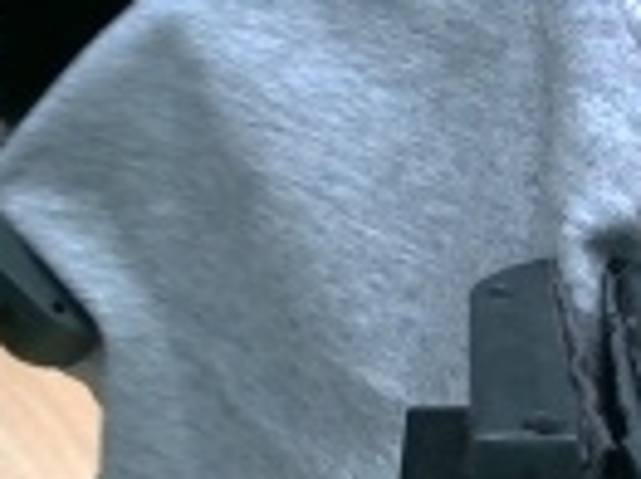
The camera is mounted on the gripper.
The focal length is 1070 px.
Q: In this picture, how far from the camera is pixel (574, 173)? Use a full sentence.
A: Along the camera's viewing axis, pixel (574, 173) is 12.3 cm out.
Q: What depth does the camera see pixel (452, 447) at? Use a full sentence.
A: The distance from the camera to pixel (452, 447) is 8.9 cm.
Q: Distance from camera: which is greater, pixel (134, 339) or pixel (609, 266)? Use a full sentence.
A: In terms of distance to the camera, between pixel (134, 339) and pixel (609, 266) the larger belongs to pixel (134, 339).
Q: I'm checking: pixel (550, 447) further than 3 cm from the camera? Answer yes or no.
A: yes
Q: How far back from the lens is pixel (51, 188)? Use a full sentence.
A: The estimated depth of pixel (51, 188) from the camera is 21.4 cm.
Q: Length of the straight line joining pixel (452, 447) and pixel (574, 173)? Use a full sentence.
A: As the crow flies, pixel (452, 447) to pixel (574, 173) is 4.6 cm.
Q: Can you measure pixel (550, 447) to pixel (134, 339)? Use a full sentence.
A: distance from pixel (550, 447) to pixel (134, 339) is roughly 13.7 cm
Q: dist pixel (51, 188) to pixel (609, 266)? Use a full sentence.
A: Going straight from pixel (51, 188) to pixel (609, 266) covers 12.8 cm.
